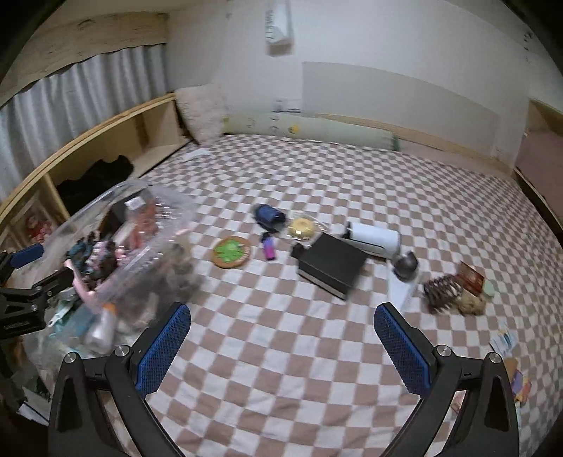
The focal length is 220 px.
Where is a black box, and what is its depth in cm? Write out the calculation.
Position in the image: (331, 264)
Edge pixels: (307, 249), (357, 277)
Size in the image = √((357 − 307)² + (277 − 249)²) = 57 px
True size ≈ 11.3 cm
Depth = focal length × true size / size in the image = 220 × 11.3 / 57 = 43.6 cm
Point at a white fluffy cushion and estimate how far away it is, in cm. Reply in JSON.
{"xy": [202, 108], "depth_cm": 87.1}
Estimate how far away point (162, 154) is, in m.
0.90
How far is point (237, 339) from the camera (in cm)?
34.6
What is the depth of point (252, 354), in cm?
32.4
